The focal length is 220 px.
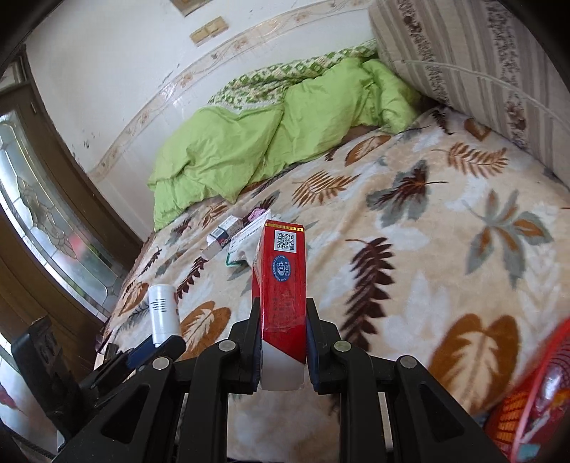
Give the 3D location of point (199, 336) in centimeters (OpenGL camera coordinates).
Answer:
(-12.6, -14.1, -30.2)

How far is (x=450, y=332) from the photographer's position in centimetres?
14.3

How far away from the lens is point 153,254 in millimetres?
722

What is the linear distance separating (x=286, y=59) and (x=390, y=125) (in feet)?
1.931

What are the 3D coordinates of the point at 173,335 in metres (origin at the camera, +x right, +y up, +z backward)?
(-0.095, -0.079, -0.165)

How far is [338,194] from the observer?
0.403 meters

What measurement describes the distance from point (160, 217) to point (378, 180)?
0.830 m

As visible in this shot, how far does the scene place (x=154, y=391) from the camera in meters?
0.047

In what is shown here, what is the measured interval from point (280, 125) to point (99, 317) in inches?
45.96

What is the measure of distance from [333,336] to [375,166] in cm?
37.6

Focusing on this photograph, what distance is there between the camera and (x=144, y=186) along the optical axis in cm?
105.4

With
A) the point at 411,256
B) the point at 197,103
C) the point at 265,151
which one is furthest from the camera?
the point at 197,103

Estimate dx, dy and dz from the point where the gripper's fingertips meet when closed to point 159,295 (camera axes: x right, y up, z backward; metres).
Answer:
(-0.115, -0.010, -0.049)

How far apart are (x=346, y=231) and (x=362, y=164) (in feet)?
0.715

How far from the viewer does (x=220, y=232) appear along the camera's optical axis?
455mm

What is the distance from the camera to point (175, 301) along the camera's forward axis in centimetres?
19.0

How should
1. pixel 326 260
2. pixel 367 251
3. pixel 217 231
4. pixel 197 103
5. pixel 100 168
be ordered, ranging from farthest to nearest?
1. pixel 100 168
2. pixel 197 103
3. pixel 217 231
4. pixel 326 260
5. pixel 367 251

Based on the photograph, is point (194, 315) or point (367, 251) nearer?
point (367, 251)

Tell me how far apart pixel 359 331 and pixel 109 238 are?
1.301 meters

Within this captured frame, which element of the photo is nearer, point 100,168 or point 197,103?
point 197,103

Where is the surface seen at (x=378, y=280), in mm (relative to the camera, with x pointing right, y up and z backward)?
(110, -38, -228)

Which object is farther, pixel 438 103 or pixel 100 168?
pixel 100 168

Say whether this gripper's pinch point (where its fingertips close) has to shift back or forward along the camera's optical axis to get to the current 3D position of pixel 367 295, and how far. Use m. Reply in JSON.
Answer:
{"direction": "forward", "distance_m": 0.092}

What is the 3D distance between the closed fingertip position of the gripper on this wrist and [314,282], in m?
0.156

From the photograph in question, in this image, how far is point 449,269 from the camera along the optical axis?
18.3 centimetres

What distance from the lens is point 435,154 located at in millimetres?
327

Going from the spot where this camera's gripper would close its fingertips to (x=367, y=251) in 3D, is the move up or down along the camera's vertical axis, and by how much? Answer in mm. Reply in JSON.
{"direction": "up", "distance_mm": 30}
